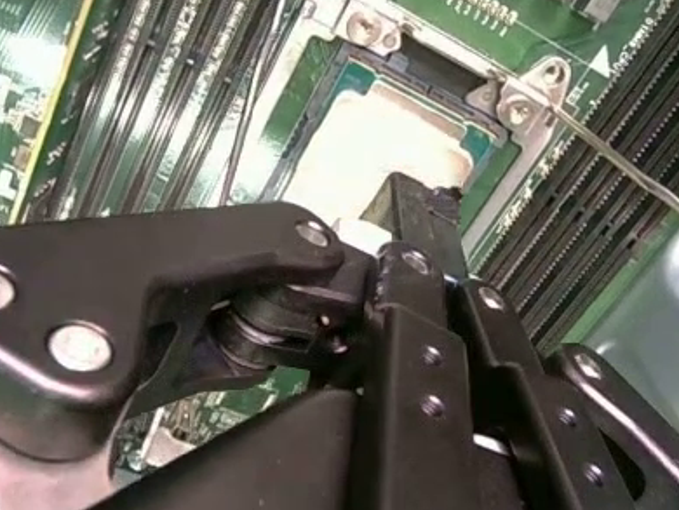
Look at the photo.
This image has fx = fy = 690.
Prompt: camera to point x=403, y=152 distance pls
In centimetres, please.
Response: It's about 18.3cm away.

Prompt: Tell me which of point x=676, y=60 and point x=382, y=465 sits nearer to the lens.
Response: Point x=382, y=465 is closer to the camera.

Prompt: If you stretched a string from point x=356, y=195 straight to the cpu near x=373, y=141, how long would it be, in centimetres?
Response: Roughly 1.6cm in a straight line.

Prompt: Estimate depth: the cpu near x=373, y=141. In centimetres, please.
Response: It's 18.2cm away.

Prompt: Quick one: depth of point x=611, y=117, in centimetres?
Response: It's 18.4cm away.

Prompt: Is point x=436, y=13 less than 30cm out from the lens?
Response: Yes

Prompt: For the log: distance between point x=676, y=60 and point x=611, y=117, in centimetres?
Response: It comes to 2.1cm.

